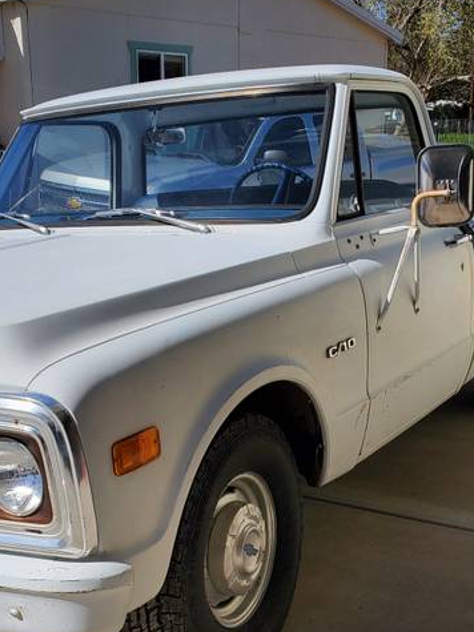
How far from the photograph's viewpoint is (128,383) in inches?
89.0

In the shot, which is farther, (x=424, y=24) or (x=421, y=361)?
(x=424, y=24)

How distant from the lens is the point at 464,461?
15.9 ft

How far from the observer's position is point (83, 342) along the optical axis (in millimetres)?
2387

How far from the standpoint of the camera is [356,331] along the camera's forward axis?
3295 millimetres

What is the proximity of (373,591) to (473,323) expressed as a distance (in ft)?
4.95

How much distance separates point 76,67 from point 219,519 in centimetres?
1082

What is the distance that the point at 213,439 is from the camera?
2.61m

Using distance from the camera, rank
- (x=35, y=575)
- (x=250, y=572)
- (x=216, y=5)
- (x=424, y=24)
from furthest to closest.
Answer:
1. (x=424, y=24)
2. (x=216, y=5)
3. (x=250, y=572)
4. (x=35, y=575)

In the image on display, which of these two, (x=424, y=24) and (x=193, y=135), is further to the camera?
(x=424, y=24)

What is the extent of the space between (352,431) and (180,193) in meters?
1.16

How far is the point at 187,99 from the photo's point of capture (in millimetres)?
3853

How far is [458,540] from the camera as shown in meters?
3.87

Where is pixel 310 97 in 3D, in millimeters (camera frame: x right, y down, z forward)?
(280, -820, 3643)

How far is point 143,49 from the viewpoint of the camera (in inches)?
529

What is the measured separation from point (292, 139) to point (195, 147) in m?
0.40

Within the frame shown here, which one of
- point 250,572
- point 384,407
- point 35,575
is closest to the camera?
point 35,575

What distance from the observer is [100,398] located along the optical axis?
218 centimetres

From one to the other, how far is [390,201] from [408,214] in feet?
0.44

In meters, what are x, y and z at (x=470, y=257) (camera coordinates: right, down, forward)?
(1.07, -0.27, 4.35)

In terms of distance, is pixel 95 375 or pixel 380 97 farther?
pixel 380 97

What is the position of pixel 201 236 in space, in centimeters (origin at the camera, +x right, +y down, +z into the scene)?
(-13, -28, 342)

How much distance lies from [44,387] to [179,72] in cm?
1258
